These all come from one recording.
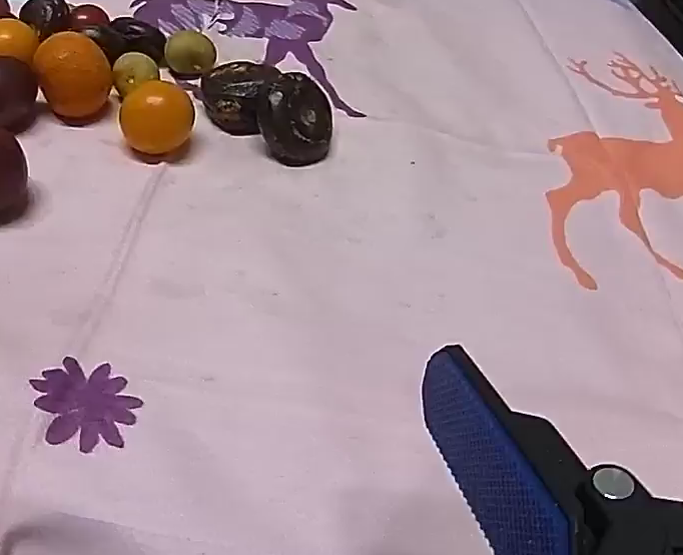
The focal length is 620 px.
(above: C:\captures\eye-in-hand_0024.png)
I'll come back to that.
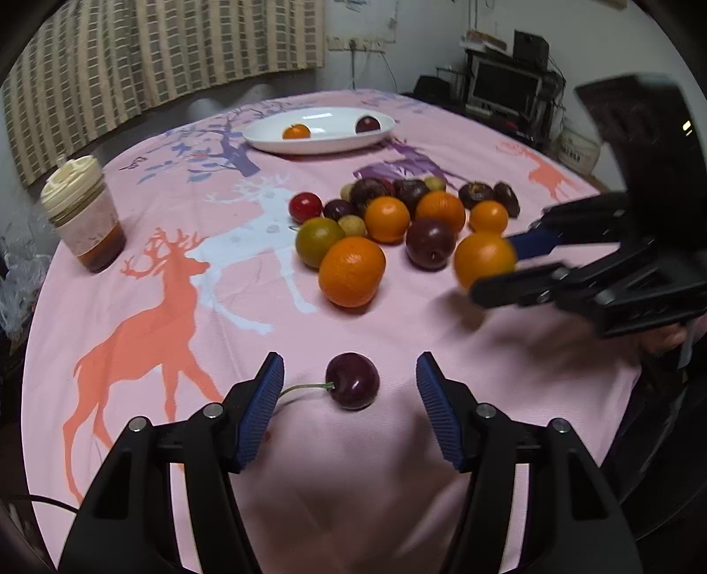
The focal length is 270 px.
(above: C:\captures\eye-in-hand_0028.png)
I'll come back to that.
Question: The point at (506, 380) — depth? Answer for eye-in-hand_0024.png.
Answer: around 22 cm

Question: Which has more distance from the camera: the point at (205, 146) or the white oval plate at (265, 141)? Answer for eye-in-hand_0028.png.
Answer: the point at (205, 146)

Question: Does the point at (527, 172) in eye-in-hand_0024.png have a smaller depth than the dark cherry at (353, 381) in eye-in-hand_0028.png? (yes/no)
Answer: no

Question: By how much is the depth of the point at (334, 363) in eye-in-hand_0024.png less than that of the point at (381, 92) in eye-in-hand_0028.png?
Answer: 52 cm

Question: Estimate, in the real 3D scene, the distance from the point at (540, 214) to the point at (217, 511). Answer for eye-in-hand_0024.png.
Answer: around 21 cm

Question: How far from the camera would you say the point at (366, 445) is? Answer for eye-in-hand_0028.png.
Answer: around 12 cm

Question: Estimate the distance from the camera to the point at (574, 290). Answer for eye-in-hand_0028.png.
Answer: around 9 cm

